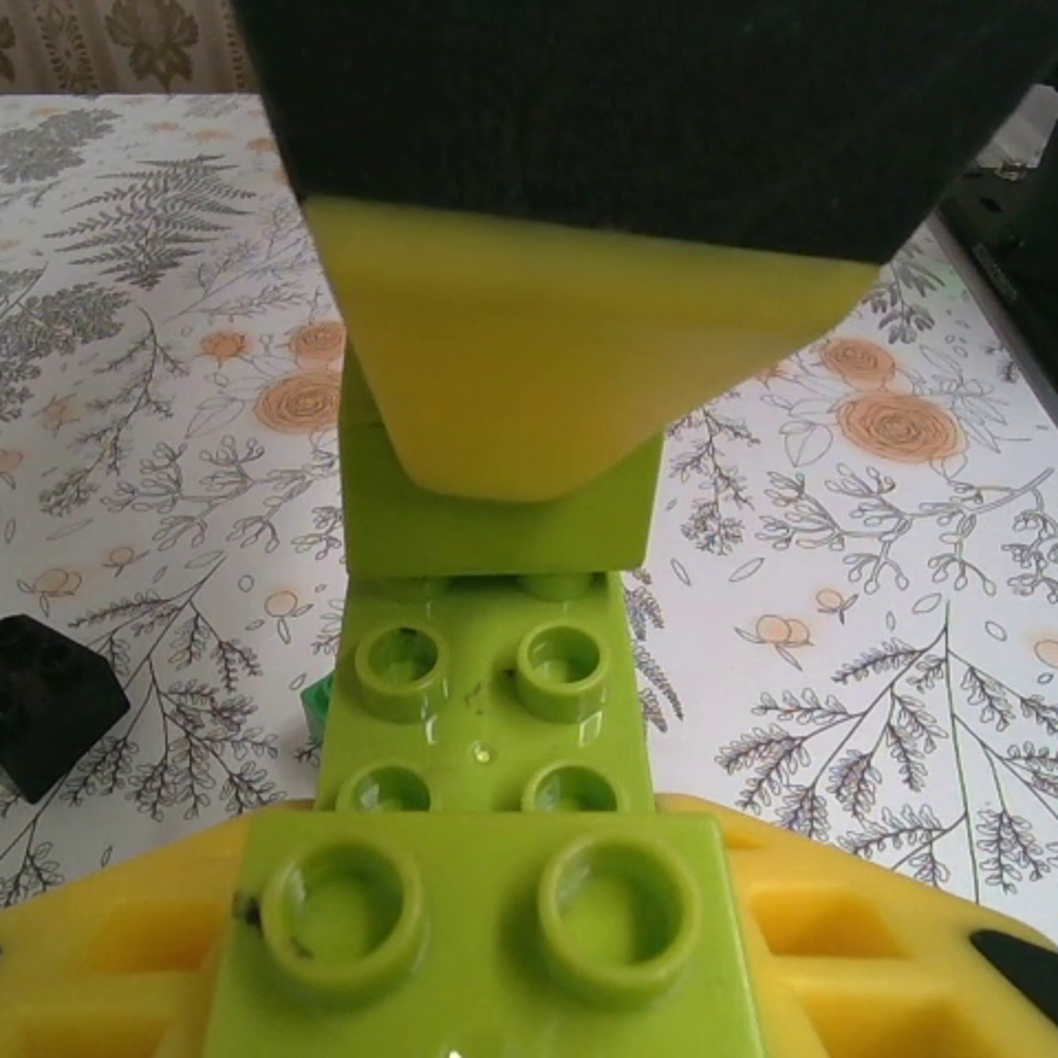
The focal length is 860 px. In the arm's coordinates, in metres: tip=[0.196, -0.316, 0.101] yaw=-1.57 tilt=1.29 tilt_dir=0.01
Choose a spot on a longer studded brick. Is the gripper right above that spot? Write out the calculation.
Longer studded brick: at (477, 730)
Spot straight below the gripper: (480, 844)
Error right in the picture: about 0.001 m
Error up in the picture: about 0.002 m
Picture right, in the arm's axes = (cos(yaw), sin(yaw)) = (cos(-1.57), sin(-1.57)) = (0.001, -1.000)
Picture up, in the arm's axes = (-sin(yaw), cos(yaw)) = (1.000, 0.001)
Move = error right * picture right + error up * picture up = 0.001 * (0.001, -1.000) + 0.002 * (1.000, 0.001) = (0.002, -0.001) m
Goal = tip + move = (0.196, -0.316) + (0.002, -0.001) = (0.198, -0.317) m
Distance to move = sqrt(0.002^2 + (-0.001)^2) = 0.002 m
Lined up (within 0.02 m)? 0.002 < 0.02, so yes
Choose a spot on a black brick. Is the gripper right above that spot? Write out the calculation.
Black brick: at (23, 699)
Spot straight below the gripper: (480, 844)
Error right in the picture: about -0.105 m
Error up in the picture: about 0.072 m
Picture right, in the arm's axes = (cos(yaw), sin(yaw)) = (cos(-1.57), sin(-1.57)) = (0.001, -1.000)
Picture up, in the arm's axes = (-sin(yaw), cos(yaw)) = (1.000, 0.001)
Move = error right * picture right + error up * picture up = -0.105 * (0.001, -1.000) + 0.072 * (1.000, 0.001) = (0.072, 0.105) m
Goal = tip + move = (0.196, -0.316) + (0.072, 0.105) = (0.268, -0.211) m
Distance to move = sqrt(0.072^2 + 0.105^2) = 0.127 m
Lined up (within 0.02 m)? 0.127 >= 0.02, so no
